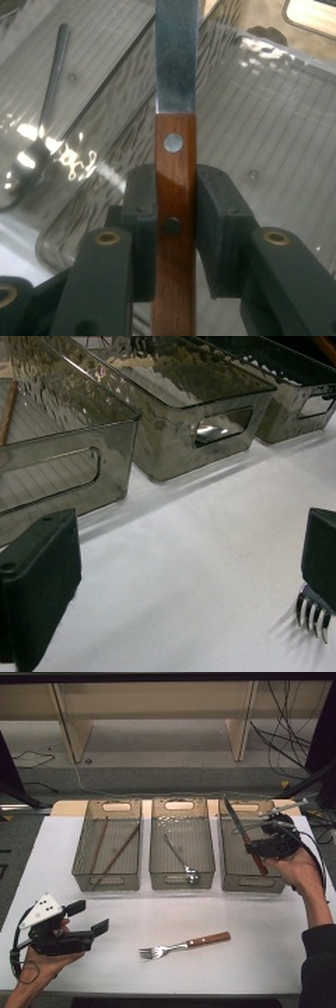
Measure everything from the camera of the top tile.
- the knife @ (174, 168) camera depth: 8 centimeters
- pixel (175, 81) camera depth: 8 centimeters
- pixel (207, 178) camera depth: 9 centimeters
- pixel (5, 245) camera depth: 22 centimeters
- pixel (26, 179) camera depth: 24 centimeters
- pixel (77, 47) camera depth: 29 centimeters
